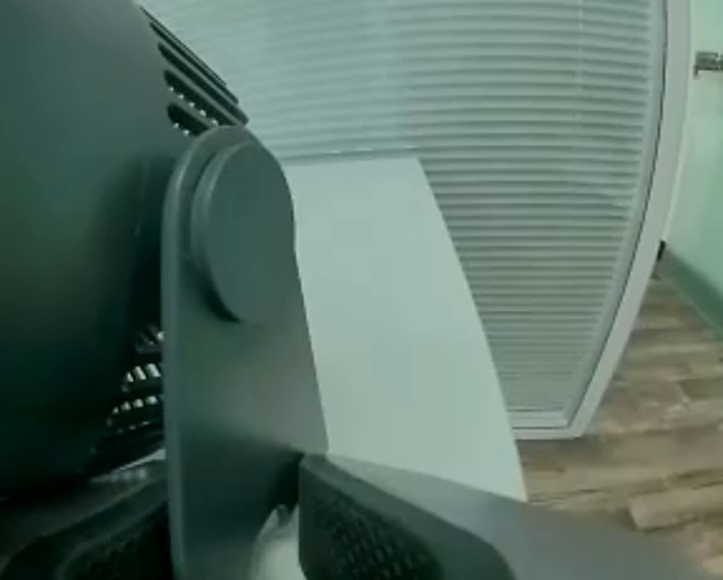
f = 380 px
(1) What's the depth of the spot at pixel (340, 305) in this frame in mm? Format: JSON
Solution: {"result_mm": 265}
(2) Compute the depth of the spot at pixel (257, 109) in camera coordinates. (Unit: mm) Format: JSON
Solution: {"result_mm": 655}
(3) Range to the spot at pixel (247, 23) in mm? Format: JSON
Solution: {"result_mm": 577}
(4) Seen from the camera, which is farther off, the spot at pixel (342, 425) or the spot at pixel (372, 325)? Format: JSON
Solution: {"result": "spot at pixel (372, 325)"}
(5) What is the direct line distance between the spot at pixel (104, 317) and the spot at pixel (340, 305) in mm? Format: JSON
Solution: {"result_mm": 200}
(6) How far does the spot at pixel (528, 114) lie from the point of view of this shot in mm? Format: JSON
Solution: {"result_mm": 655}
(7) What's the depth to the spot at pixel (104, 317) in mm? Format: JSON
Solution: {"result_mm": 68}
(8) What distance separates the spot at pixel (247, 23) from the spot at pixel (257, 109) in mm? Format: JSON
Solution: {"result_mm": 162}
